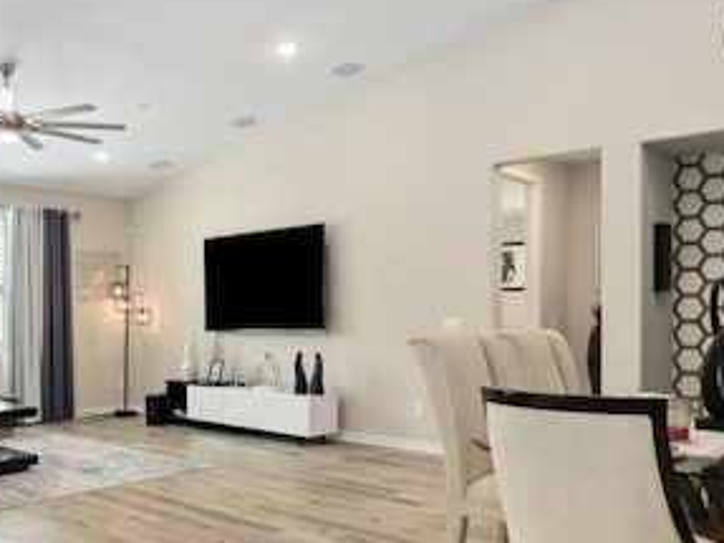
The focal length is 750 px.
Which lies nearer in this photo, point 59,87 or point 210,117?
point 59,87

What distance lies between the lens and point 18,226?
26.4ft

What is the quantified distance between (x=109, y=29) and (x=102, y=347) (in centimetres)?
473

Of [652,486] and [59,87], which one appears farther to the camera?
[59,87]

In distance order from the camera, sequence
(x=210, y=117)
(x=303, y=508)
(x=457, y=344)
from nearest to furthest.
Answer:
(x=457, y=344) < (x=303, y=508) < (x=210, y=117)

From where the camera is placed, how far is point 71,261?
855 centimetres

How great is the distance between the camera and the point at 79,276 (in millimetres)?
8646

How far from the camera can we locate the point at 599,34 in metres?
5.56

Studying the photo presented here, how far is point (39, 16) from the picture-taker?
4.80 meters

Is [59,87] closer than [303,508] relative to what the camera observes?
No

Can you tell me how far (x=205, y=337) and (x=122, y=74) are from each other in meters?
3.30

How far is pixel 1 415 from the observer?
527 centimetres

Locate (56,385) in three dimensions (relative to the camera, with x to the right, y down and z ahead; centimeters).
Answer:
(-344, 128, 809)

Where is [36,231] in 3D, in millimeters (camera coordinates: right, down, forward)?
(-3667, -447, 8168)

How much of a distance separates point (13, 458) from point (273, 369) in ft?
9.22

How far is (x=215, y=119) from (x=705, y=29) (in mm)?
4059

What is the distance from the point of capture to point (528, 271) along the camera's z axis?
23.5ft

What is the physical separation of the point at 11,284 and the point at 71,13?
4.10m

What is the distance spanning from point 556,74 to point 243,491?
3711mm

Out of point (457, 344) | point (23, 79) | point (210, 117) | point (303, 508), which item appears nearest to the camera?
point (457, 344)

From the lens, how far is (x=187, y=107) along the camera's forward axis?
22.0 ft

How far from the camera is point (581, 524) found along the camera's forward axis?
6.66 ft

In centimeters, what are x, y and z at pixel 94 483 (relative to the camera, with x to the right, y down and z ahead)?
(-186, 147, 497)
